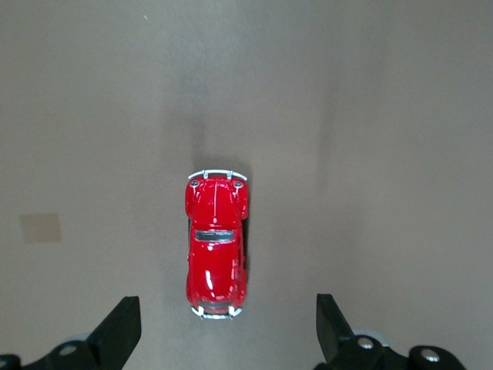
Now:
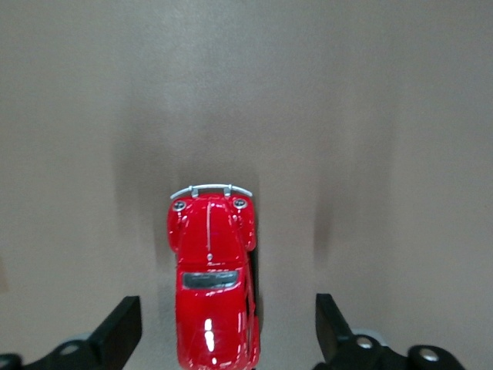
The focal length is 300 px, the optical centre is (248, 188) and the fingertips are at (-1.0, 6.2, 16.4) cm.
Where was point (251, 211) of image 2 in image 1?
[245, 191]
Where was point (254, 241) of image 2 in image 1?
[246, 213]
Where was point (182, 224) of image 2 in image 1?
[196, 197]
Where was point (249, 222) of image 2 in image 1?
[243, 198]
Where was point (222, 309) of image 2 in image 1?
[221, 257]
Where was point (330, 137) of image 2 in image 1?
[316, 136]
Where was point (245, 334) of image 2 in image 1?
[236, 277]
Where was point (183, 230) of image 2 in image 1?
[197, 201]
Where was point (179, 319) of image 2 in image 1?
[191, 263]
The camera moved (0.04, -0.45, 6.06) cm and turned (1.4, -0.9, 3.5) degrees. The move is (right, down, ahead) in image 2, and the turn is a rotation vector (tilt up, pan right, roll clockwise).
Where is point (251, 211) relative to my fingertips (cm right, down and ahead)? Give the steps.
Same point in image 1: (245, 191)
Lens distortion: small
With the camera's turn undone = (245, 191) rotated by (-1.4, 0.9, -3.5) degrees = (250, 198)
Shift in y = 198 - 211 = -13 px
Pixels from centre = 198 - 188 = 10 px
Depth = (focal length · move down - pixels from centre · move ahead) / shift = (300 · (-0.45) - 10 · 6.06) / (-13) = (-135 - 60.6) / (-13) = -195.6 / (-13) = 15.0 cm
Right of the camera = (x - centre x) · depth / focal length = (251 - 248) · 15.0 / 300 = 0.1 cm
Down from the camera = (y - centre y) · depth / focal length = (211 - 188) · 15.0 / 300 = 1.1 cm
Offset = (right, down, depth) - fingertips = (0.1, 1.1, 15.0) - (-1.0, 6.2, 16.4) = (1.1, -5.1, -1.4) cm
Between the fingers? no
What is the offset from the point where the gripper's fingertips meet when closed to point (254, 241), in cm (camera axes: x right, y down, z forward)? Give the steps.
Same point in image 1: (246, 213)
Lens distortion: small
With the camera's turn undone = (246, 213) rotated by (-1.4, 0.9, -3.5) degrees = (252, 220)
Shift in y = 220 - 241 = -21 px
Pixels from centre = 220 - 188 = 32 px
Depth = (focal length · move down - pixels from centre · move ahead) / shift = (300 · (-0.45) - 32 · 6.06) / (-21) = (-135 - 193.92) / (-21) = -328.92 / (-21) = 15.7 cm
Right of the camera = (x - centre x) · depth / focal length = (254 - 248) · 15.7 / 300 = 0.3 cm
Down from the camera = (y - centre y) · depth / focal length = (241 - 188) · 15.7 / 300 = 2.8 cm
Offset = (right, down, depth) - fingertips = (0.3, 2.8, 15.7) - (-1.0, 6.2, 16.4) = (1.3, -3.4, -0.7) cm
Between the fingers? no
